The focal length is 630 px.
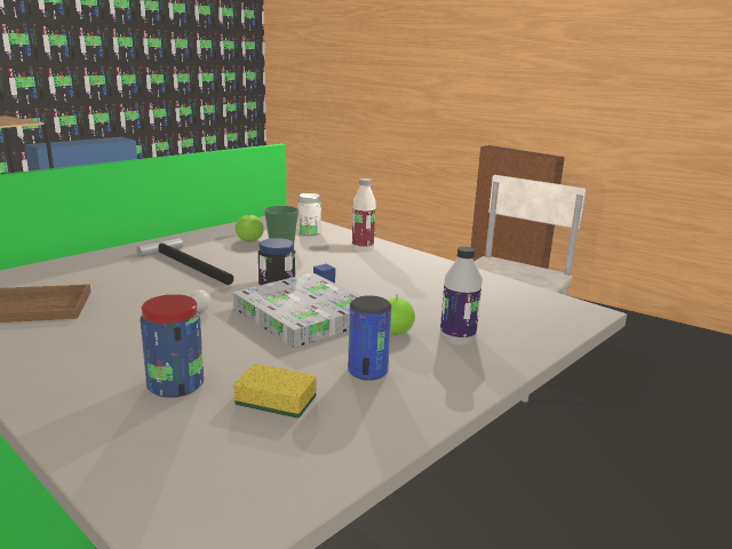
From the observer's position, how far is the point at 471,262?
109.5 cm

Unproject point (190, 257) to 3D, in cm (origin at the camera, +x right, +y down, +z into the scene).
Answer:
(-40.4, -3.8, 144.0)

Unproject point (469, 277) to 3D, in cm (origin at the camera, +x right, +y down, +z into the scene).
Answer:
(18.0, 0.5, 108.7)

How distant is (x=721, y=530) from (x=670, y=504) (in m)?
0.154

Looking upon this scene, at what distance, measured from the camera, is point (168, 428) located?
0.854 metres

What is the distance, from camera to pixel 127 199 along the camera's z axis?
1.593 meters

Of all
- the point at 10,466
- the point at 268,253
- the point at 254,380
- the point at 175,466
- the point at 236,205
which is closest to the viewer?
the point at 175,466

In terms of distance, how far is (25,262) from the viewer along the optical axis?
1.451m

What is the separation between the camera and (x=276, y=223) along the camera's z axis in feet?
5.120

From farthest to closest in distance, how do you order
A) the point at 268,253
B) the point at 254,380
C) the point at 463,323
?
the point at 268,253 → the point at 463,323 → the point at 254,380

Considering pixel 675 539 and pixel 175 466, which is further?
pixel 675 539

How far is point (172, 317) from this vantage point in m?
0.881

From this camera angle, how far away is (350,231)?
177.7cm

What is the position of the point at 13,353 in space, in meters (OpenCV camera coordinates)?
(-0.583, 0.131, 1.033)

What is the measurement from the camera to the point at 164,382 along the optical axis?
2.987 ft

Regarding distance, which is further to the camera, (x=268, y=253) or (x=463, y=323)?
(x=268, y=253)

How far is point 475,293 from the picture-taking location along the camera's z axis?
3.598 feet

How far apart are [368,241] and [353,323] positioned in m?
0.652

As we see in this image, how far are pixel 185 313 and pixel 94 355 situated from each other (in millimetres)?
257

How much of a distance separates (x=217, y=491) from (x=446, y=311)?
0.531 meters

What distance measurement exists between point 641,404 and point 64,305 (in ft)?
7.609

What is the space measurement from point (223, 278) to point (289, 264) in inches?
5.87

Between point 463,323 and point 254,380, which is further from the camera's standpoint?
point 463,323
